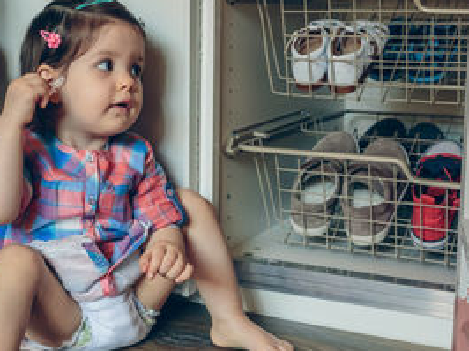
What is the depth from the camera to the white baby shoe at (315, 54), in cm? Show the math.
Edge pixels: (323, 19), (301, 89)
Real size across the line of sight ≈ 14.0 cm
Size in pixels = √((323 − 301)² + (89 − 19)²) = 73 px
Focal length ≈ 820 px
Distance = focal length × real size ÷ size in pixels = 820 × 14.0 ÷ 73 = 157.3 cm
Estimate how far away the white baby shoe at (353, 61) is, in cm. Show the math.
Edge pixels: (380, 22), (334, 92)
Real size across the line of sight ≈ 15.7 cm
Size in pixels = √((380 − 334)² + (92 − 22)²) = 84 px
Distance = focal length × real size ÷ size in pixels = 820 × 15.7 ÷ 84 = 153.3 cm
